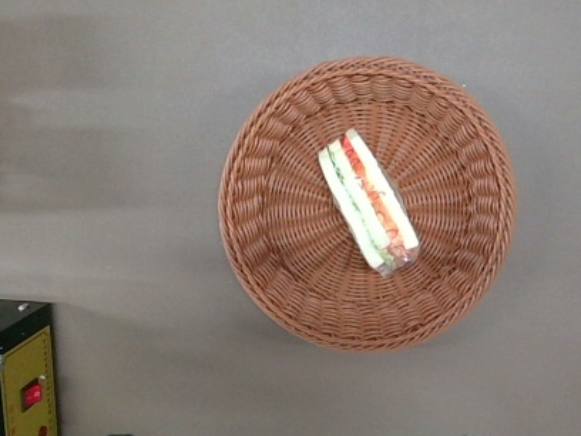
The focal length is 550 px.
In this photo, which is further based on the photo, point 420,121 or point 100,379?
point 100,379

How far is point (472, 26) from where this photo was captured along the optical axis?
0.56 m

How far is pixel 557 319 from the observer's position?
1.957 ft

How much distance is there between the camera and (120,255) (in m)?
0.64

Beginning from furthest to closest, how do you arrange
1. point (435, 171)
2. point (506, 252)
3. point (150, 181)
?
1. point (150, 181)
2. point (435, 171)
3. point (506, 252)

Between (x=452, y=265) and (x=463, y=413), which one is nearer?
(x=452, y=265)

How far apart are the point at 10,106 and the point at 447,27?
0.46 metres

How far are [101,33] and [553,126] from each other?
47.8cm

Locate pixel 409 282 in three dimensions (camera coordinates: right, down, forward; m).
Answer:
(0.131, 0.071, 0.592)

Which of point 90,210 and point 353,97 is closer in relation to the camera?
point 353,97

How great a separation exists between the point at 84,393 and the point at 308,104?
1.401 feet

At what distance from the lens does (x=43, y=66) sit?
613 mm

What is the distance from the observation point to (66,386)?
665mm

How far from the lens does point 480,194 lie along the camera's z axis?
1.825ft

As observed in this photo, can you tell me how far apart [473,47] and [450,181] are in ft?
0.45

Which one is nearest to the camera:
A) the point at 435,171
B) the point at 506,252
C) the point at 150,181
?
the point at 506,252

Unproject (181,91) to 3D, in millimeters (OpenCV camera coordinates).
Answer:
(-111, -130, 603)

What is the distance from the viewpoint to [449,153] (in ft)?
1.87

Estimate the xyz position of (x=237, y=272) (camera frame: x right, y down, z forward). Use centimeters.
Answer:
(-5.3, 5.7, 56.7)

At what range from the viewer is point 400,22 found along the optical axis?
571 mm

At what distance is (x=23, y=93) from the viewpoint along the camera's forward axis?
620mm

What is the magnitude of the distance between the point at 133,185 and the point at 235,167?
13.7 cm

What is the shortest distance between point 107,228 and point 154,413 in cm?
22.7
